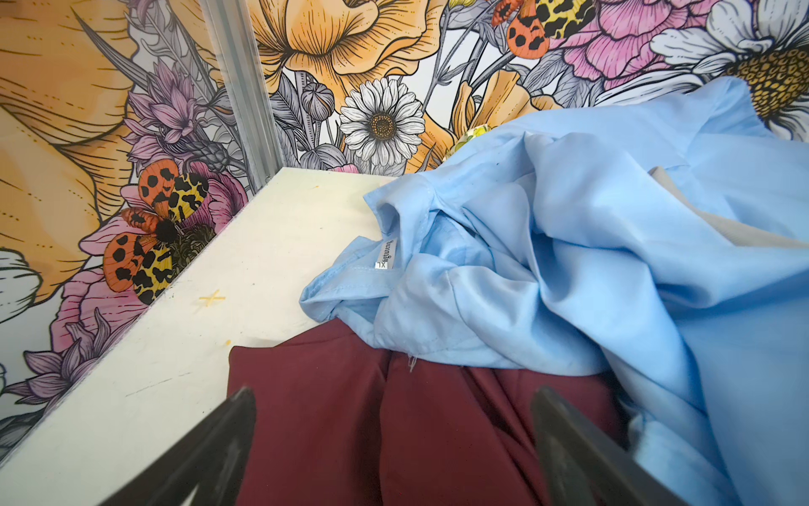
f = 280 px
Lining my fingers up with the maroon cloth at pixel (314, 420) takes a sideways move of 5 centimeters to the left.
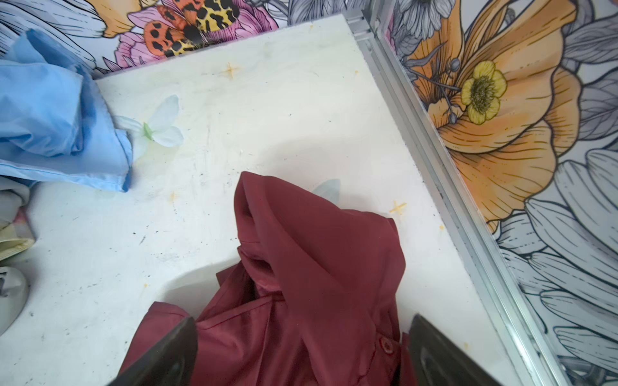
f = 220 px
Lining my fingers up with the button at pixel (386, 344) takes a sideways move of 7 centimeters to the right.
